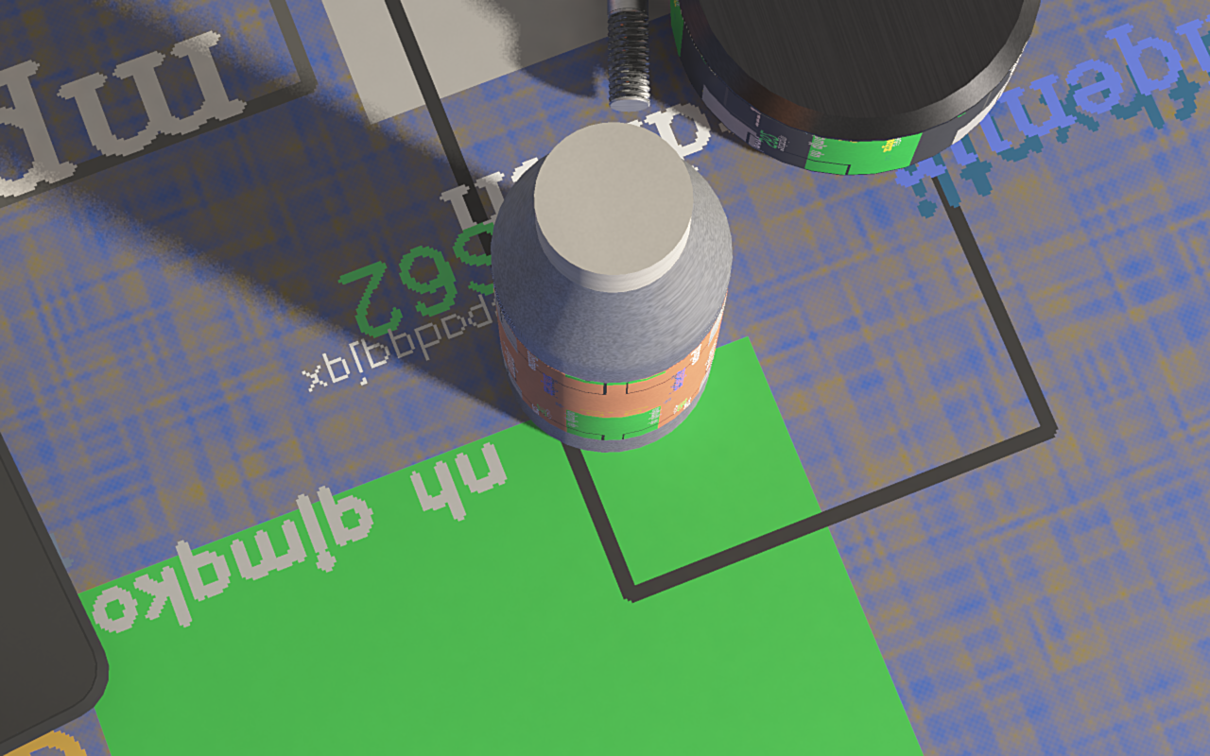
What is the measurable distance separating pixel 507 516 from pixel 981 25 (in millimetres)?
156

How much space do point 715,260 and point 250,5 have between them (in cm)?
16.8

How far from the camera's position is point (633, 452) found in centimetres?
61.7

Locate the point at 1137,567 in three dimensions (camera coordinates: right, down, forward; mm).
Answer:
(123, 44, 612)

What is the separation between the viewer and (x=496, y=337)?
0.623 m

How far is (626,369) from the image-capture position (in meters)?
0.534

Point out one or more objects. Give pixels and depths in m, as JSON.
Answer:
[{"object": "bottle", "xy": [610, 287], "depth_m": 0.507}]

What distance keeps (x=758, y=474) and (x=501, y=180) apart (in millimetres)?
93

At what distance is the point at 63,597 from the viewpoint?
60.0cm

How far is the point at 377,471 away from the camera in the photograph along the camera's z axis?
616 mm

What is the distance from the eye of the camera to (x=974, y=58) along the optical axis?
0.602 meters

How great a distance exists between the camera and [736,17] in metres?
0.604

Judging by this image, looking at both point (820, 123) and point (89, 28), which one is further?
point (89, 28)

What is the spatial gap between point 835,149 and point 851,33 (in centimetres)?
2.7

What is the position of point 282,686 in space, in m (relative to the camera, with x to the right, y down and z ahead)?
(-0.073, 0.070, 0.604)

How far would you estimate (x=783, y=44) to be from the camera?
0.602m
